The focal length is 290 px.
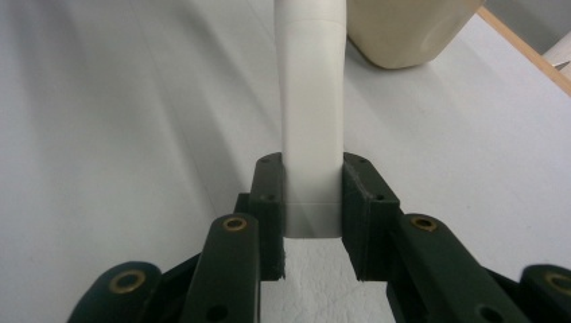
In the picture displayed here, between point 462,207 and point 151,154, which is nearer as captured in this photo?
point 151,154

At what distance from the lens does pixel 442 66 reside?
0.907 ft

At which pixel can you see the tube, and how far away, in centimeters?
(310, 113), 8.2 centimeters

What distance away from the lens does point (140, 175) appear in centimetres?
14.6

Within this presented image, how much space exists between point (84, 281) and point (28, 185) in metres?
0.053

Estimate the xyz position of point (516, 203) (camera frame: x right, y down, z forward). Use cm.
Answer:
(16.5, 3.1, 20.7)

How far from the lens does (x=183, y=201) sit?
0.476 feet

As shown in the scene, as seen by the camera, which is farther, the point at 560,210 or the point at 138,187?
the point at 560,210

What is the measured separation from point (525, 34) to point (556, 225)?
1558 millimetres

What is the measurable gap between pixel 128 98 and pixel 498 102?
30.7 cm

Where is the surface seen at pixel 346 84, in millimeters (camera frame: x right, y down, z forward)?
(48, -60, 226)

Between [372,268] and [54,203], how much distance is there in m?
0.137

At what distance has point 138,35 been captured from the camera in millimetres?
195

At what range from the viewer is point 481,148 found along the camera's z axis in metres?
0.229

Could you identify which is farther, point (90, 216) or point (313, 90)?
point (90, 216)

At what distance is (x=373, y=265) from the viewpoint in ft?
0.227

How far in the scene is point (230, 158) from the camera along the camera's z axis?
0.165 metres

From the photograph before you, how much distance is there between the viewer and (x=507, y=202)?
20.5cm
